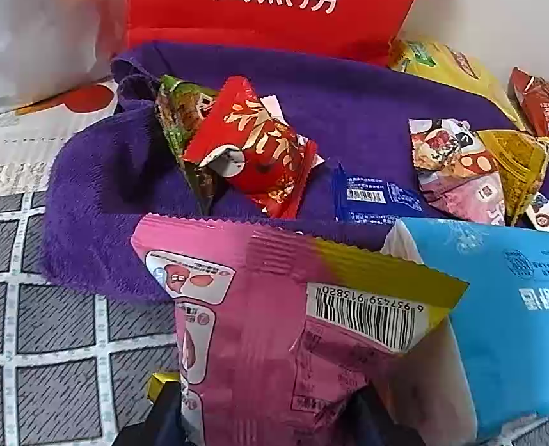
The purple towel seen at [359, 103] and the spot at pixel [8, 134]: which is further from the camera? The purple towel seen at [359, 103]
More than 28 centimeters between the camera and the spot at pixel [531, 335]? No
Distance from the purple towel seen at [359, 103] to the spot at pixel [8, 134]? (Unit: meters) 0.276 meters
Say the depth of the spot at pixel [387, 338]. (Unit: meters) 0.091 meters
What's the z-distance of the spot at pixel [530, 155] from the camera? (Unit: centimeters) 21.8 centimeters
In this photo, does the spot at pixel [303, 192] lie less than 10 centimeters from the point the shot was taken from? No
